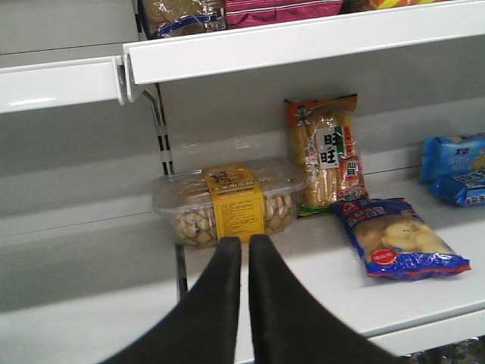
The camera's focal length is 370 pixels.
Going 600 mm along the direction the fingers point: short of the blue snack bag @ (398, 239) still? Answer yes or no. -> No.
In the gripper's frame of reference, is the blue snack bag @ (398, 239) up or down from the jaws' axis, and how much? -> Down 184 mm.
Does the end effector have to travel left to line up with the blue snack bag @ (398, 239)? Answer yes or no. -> No.
